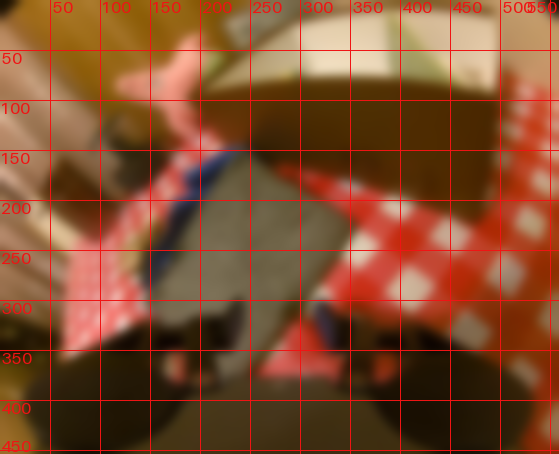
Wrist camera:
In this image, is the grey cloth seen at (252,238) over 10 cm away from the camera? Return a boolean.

true

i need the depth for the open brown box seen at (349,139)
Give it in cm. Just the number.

18

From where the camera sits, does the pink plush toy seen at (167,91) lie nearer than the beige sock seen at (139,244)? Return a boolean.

false

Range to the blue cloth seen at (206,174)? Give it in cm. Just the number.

28

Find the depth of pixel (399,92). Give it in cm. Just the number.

12

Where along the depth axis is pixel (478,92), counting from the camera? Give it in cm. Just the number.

8

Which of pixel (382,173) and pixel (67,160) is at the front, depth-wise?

pixel (382,173)

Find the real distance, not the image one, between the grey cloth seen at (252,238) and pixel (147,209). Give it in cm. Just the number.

31

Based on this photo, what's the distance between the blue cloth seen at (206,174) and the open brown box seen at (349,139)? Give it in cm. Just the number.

17

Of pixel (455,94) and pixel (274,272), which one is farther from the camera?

pixel (274,272)

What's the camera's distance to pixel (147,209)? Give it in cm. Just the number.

43

